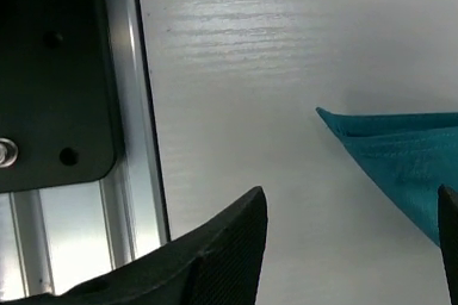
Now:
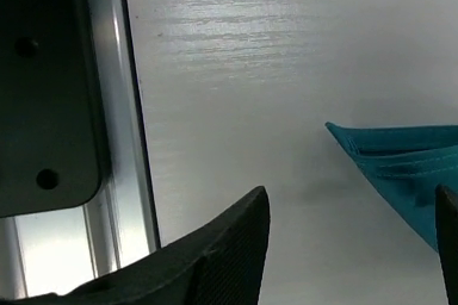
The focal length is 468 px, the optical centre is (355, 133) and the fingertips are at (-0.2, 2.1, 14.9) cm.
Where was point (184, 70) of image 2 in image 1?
[190, 62]
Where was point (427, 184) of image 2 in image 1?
[408, 162]
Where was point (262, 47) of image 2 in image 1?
[260, 41]
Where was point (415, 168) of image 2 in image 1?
[396, 148]
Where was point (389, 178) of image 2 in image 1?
[372, 156]
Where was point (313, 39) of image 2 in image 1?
[306, 34]
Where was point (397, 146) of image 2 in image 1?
[382, 131]
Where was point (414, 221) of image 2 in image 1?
[398, 198]
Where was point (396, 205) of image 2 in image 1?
[378, 181]
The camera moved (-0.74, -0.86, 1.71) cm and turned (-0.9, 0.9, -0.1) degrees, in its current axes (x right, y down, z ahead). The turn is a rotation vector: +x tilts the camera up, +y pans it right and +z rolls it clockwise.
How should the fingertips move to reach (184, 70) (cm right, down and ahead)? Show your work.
Same point in image 1: (190, 62)
Lens distortion: small
With the camera's turn undone = (190, 62) rotated by (0.9, -0.9, 0.1) degrees = (181, 54)
Shift in y = 54 - 70 = -16 px
Pixels from centre = 54 - 133 = -79 px
Depth = (focal length · move down - pixels from centre · move ahead) / shift = (468 · (-0.86) - (-79) · 1.71) / (-16) = (-402.48 - (-135.09)) / (-16) = -267.39 / (-16) = 16.7 cm
Right of the camera = (x - centre x) · depth / focal length = (184 - 355) · 16.7 / 468 = -6.1 cm
Down from the camera = (y - centre y) · depth / focal length = (70 - 133) · 16.7 / 468 = -2.2 cm
Offset = (right, down, depth) - fingertips = (-6.1, -2.2, 16.7) - (-0.2, 2.1, 14.9) = (-5.9, -4.3, 1.8) cm
Would the fingertips close on that exact spot? no
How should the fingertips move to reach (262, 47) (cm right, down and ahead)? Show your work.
Same point in image 1: (260, 41)
Lens distortion: small
With the camera's turn undone = (260, 41) rotated by (0.9, -0.9, 0.1) degrees = (252, 33)
Shift in y = 33 - 47 = -14 px
Pixels from centre = 33 - 133 = -100 px
Depth = (focal length · move down - pixels from centre · move ahead) / shift = (468 · (-0.86) - (-100) · 1.71) / (-14) = (-402.48 - (-171)) / (-14) = -231.48 / (-14) = 16.5 cm
Right of the camera = (x - centre x) · depth / focal length = (262 - 355) · 16.5 / 468 = -3.3 cm
Down from the camera = (y - centre y) · depth / focal length = (47 - 133) · 16.5 / 468 = -3.0 cm
Offset = (right, down, depth) - fingertips = (-3.3, -3.0, 16.5) - (-0.2, 2.1, 14.9) = (-3.1, -5.1, 1.6) cm
Would the fingertips close on that exact spot? no
